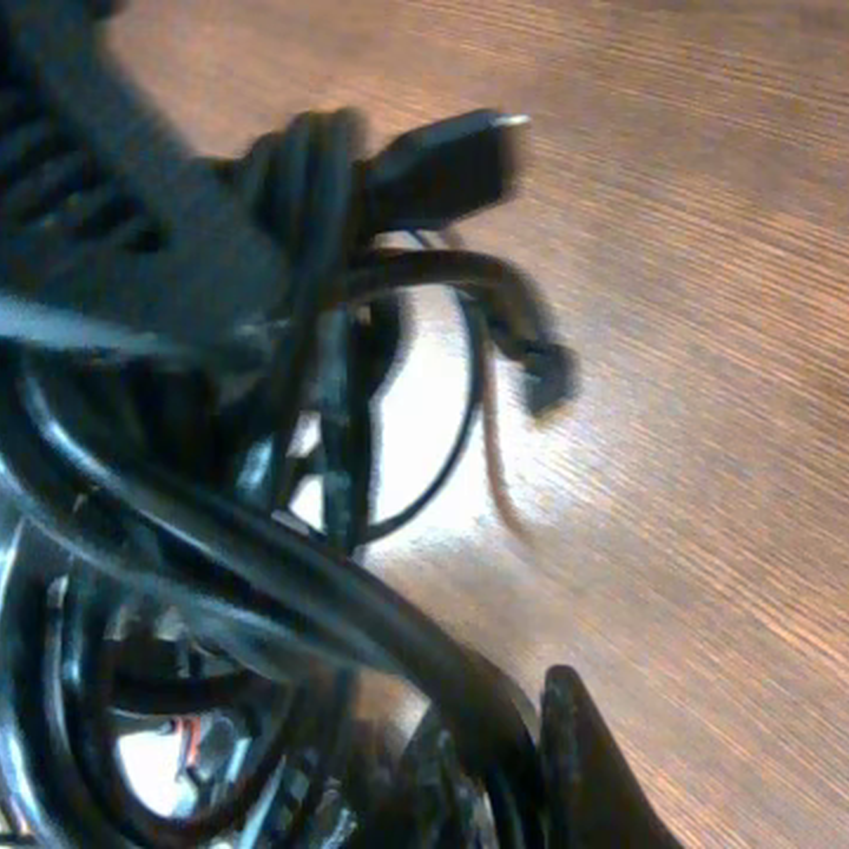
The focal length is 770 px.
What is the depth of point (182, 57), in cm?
46.8
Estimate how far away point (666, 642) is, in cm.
25.0
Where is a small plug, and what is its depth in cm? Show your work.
Pixel: (437, 178)
Endpoints: (432, 126), (461, 216)
Size in pixels = √((461 - 432)² + (216 - 126)²) = 95 px
Real size ≈ 1.5 cm
Depth = focal length · real size / size in pixels = 770 · 1.5 / 95 = 12.2 cm
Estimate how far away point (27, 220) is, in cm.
7.7
